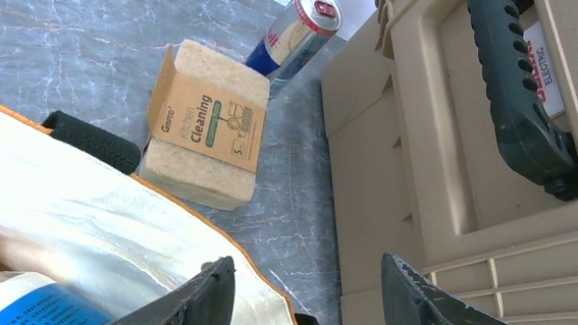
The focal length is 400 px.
### What is the remaining forward travel for the fingers to reach the drink can at 310,19? (Unit: meters)
The drink can at 310,19: 0.301 m.

### What is the remaining forward travel for the fingers to reach the yellow-cream cloth bag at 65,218? (Unit: meters)
The yellow-cream cloth bag: 0.033 m.

### How far is the yellow-cream cloth bag laterally from where the fingertips are? (Unit: meters)
From here, 0.109 m left.

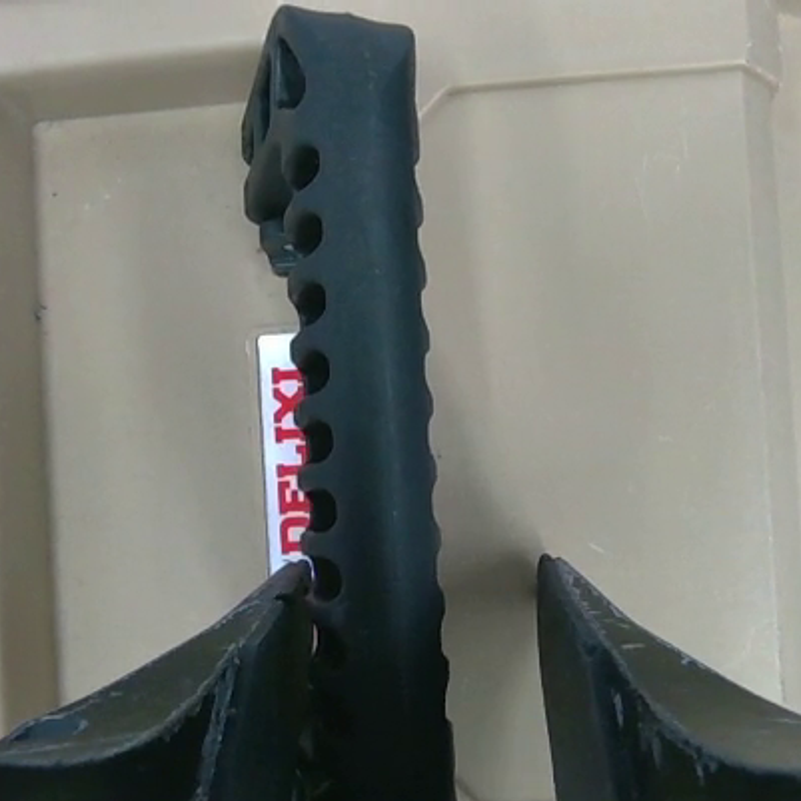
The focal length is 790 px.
### What is the remaining forward travel for the fingers to reach the black handle? (Unit: meters)
The black handle: 0.043 m.

### How far is the black handle laterally from where the fingertips are? (Unit: meters)
From here, 0.015 m left.

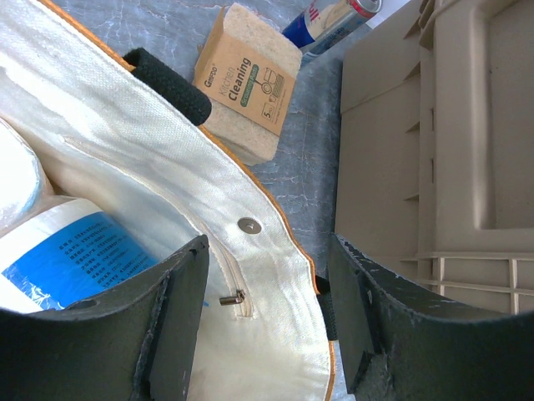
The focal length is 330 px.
### What is the remaining forward travel for the fingers to reach the cloth bag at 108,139? (Unit: meters)
The cloth bag: 0.031 m.

### How far is the blue label at 92,255 laterally from where the fingertips are? (Unit: meters)
From here, 0.099 m left.

